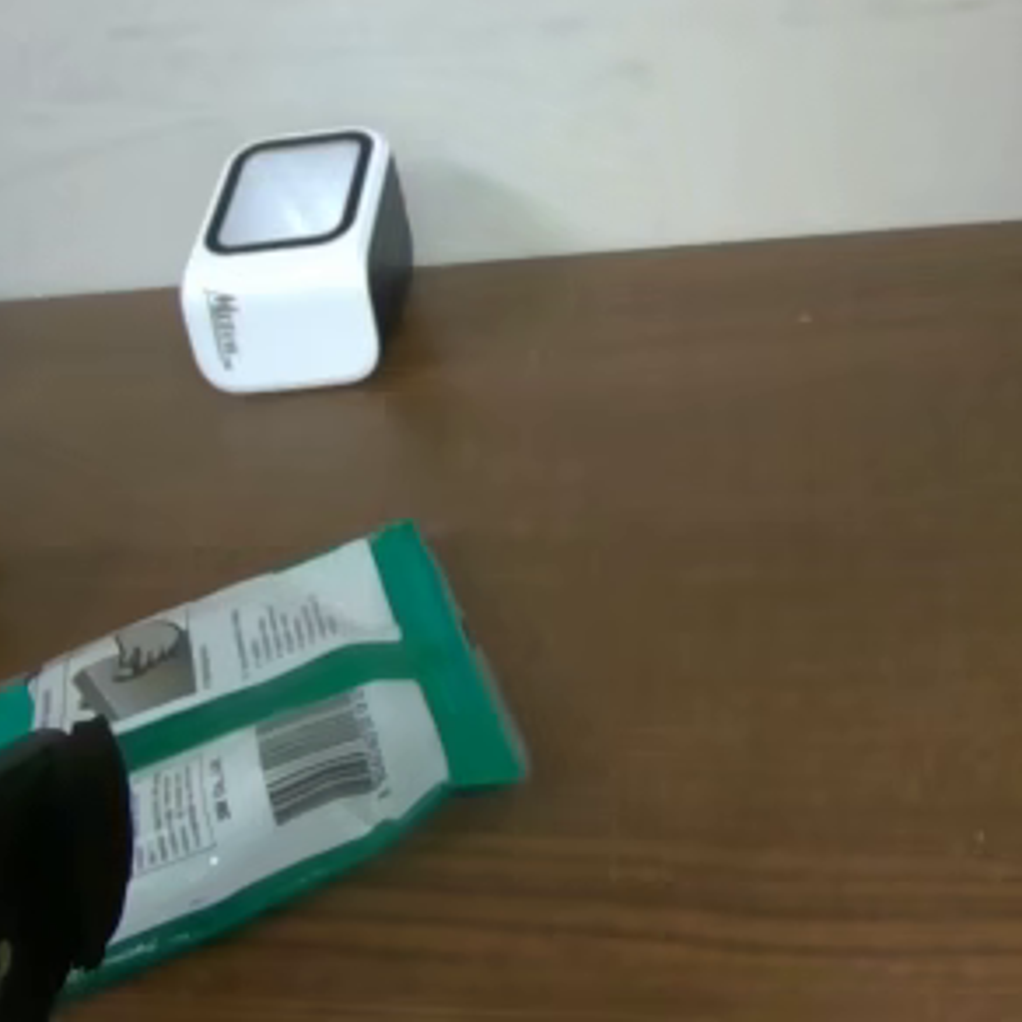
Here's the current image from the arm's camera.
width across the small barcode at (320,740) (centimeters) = 3.1
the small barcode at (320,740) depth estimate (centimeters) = 31.6
